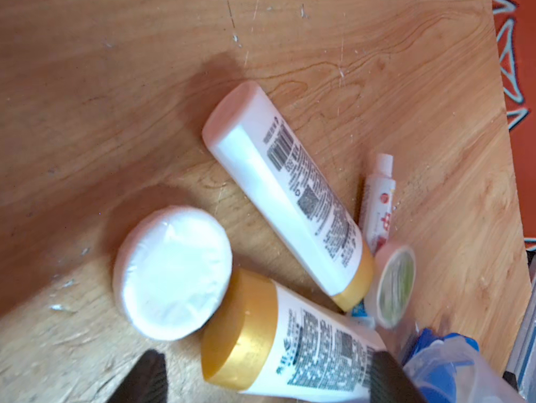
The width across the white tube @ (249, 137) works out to 3.1 centimetres.
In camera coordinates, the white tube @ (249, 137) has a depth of 13.9 centimetres.
